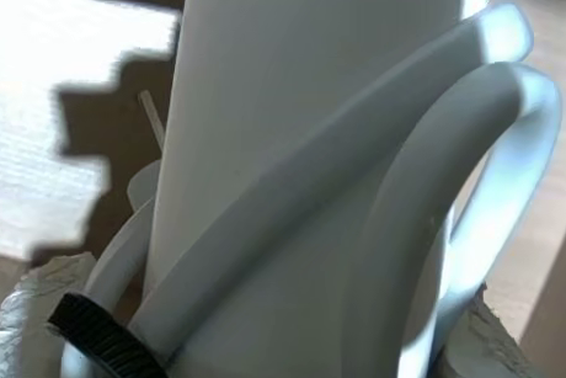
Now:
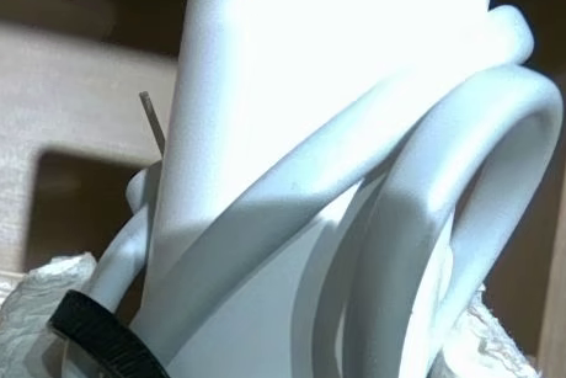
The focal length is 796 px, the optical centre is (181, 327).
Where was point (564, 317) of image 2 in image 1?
out of view
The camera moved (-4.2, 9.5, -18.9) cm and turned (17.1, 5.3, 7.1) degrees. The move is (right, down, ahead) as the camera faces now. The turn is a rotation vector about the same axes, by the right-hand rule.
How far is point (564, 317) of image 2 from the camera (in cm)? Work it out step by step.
In image 1: out of view, so can't triangulate
Depth ≈ 40.0 cm
